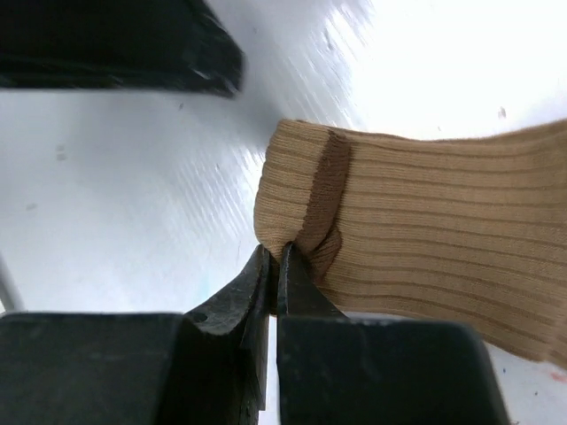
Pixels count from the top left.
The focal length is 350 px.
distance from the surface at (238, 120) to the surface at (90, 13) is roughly 8.9 centimetres
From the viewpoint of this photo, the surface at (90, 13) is 7.8 centimetres away.
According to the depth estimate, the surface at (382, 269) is 14.3 centimetres from the camera.
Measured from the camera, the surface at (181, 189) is 17.7 centimetres away.
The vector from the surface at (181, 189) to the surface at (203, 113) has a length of 4.0 centimetres.
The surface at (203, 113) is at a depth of 17.0 centimetres.
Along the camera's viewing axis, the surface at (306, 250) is 14.2 centimetres out.
